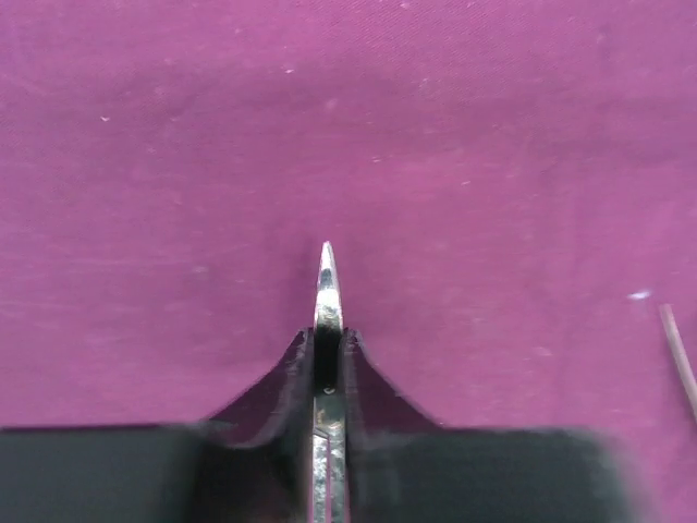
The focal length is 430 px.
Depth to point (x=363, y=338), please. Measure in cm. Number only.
16.9
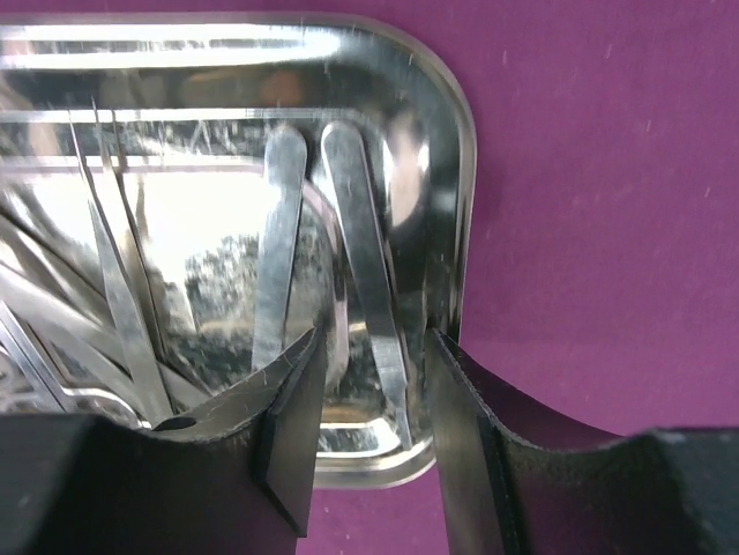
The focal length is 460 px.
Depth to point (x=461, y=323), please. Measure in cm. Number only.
14.9
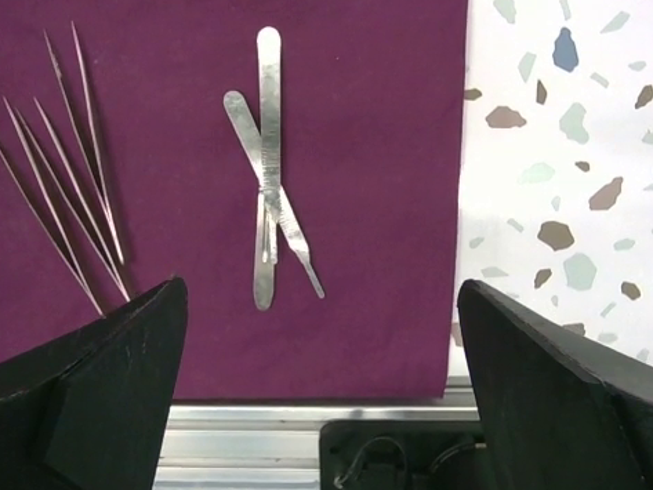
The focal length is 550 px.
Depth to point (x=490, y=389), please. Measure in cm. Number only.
12.1
